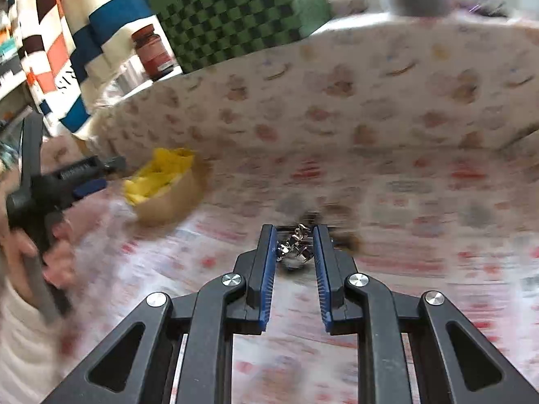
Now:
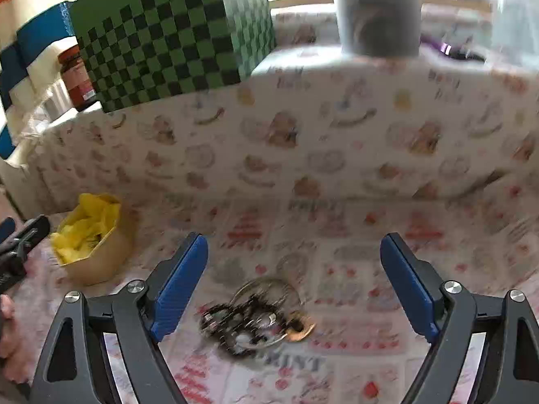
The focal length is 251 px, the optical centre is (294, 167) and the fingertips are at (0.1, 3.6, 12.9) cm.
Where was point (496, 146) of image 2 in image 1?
[531, 98]
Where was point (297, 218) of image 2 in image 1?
[354, 162]
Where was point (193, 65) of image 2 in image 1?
[262, 28]
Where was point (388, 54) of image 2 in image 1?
[424, 14]
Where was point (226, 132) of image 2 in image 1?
[292, 85]
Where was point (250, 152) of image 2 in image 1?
[313, 102]
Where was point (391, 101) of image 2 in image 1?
[430, 53]
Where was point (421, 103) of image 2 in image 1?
[457, 54]
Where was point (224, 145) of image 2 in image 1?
[290, 97]
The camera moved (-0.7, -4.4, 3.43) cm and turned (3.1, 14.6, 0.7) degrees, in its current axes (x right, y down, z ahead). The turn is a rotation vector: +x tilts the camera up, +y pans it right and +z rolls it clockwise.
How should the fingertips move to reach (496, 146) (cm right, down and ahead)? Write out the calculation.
Match in image 1: (531, 98)
Lens distortion: too large to triangulate
Depth by eye ≈ 19.2 cm
Right of the camera ≈ 20.5 cm
Down from the camera ≈ -2.1 cm
Offset = (right, down, depth) − fingertips = (20.5, -2.1, 19.2) − (0.1, 3.6, 12.9) = (20.4, -5.7, 6.3) cm
Between the fingers? no
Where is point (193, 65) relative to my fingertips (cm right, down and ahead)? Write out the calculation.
Match in image 1: (262, 28)
Lens distortion: too large to triangulate
Depth by eye ≈ 17.1 cm
Right of the camera ≈ -7.8 cm
Down from the camera ≈ -7.9 cm
Offset = (right, down, depth) − fingertips = (-7.8, -7.9, 17.1) − (0.1, 3.6, 12.9) = (-7.9, -11.5, 4.2) cm
Between the fingers? no
